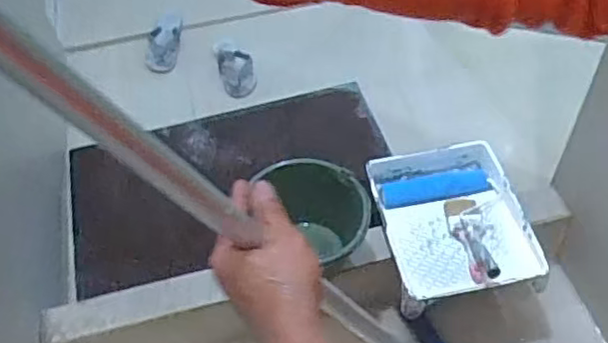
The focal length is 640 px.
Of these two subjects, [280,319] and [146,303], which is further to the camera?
[146,303]

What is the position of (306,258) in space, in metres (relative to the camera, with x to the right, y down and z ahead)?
(0.002, 0.064, 0.468)

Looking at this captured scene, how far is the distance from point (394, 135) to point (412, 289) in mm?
686

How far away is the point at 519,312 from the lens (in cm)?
140.9

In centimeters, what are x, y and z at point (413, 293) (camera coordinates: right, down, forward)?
(21.8, 24.1, 126.5)

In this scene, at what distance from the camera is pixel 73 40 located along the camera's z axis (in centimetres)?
187.3

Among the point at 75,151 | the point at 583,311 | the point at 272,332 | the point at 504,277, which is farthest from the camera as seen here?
the point at 75,151

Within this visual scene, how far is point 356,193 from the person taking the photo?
1322mm

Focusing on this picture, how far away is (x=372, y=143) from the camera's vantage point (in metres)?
1.919

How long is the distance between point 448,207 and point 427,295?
0.251m

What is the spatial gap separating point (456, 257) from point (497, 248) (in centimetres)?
8.4

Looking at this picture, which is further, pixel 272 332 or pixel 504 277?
pixel 504 277

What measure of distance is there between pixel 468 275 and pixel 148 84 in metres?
1.138

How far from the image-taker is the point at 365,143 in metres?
1.917

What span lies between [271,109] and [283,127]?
0.223 feet

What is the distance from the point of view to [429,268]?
1.311 metres

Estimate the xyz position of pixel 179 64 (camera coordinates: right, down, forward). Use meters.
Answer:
(-0.377, -0.323, 1.925)

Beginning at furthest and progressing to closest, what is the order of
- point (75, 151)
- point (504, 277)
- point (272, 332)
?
point (75, 151)
point (504, 277)
point (272, 332)

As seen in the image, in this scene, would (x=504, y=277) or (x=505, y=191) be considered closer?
(x=504, y=277)

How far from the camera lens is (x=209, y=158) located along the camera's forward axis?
5.714 ft

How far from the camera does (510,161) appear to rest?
69.76 inches

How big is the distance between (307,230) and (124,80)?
0.883 m

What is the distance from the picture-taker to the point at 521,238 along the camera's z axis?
1339 millimetres
